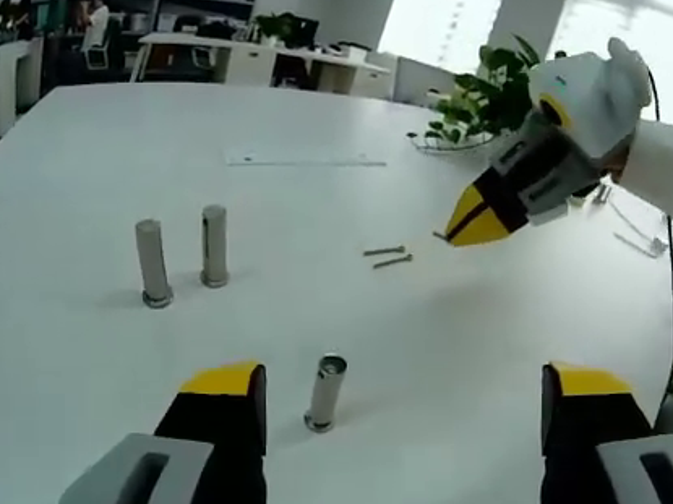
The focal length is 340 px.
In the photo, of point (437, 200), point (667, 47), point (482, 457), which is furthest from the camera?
point (667, 47)

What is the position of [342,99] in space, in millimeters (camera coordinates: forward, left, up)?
(1057, -9, 502)

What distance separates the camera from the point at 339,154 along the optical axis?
59.0 centimetres

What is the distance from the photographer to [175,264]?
11.04 inches

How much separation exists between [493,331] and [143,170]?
458 mm

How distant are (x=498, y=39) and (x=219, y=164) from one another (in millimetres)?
2906

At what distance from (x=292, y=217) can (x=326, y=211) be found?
4.8cm

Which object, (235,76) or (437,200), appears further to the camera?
(235,76)

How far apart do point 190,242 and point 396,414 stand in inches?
9.30

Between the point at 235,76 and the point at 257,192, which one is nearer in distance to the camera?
the point at 257,192

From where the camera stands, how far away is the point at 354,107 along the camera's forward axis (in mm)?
993

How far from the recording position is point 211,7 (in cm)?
382.5

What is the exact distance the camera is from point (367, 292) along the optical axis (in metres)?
0.309

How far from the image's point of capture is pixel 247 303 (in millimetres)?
267

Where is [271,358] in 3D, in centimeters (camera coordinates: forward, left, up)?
(22.9, 4.7, -7.5)

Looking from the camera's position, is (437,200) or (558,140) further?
(437,200)

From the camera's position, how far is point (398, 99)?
156.9 centimetres

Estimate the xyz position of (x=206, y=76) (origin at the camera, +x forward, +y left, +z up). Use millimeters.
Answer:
(3581, 1676, 2051)

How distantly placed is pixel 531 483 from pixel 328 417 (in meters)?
0.145

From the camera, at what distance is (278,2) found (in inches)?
162.99

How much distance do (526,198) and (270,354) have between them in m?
0.218

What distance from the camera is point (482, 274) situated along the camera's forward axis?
1.211 ft

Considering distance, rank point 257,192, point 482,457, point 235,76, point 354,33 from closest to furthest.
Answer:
point 482,457
point 257,192
point 235,76
point 354,33
